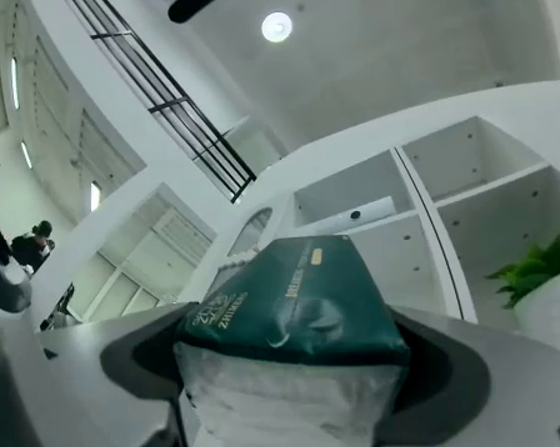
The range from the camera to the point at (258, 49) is 266 cm.
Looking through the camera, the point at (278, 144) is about 388 cm away.
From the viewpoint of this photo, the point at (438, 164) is 47 cm away.
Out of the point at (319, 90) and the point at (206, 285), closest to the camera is the point at (206, 285).
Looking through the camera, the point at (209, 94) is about 297 cm away.
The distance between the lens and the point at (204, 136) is 244 cm.
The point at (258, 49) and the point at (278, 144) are 192 cm apart.
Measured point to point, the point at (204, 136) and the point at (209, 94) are 130 cm apart.
